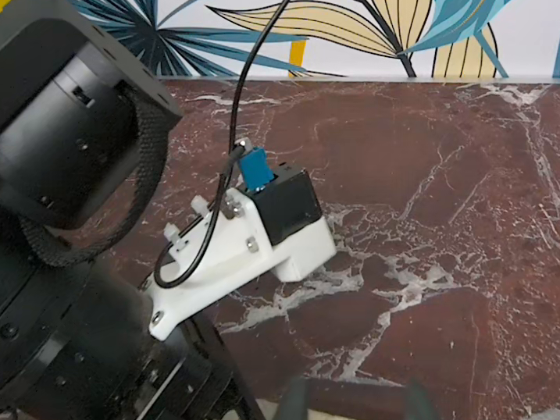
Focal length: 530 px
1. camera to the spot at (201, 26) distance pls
It's 69.7cm away.
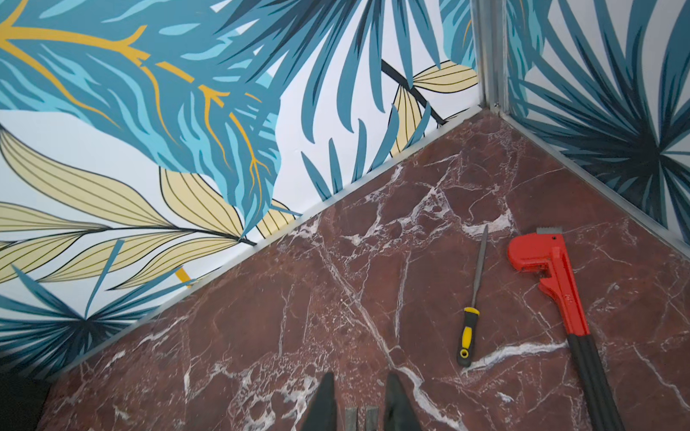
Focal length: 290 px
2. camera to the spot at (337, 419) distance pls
It's 7.3cm away.
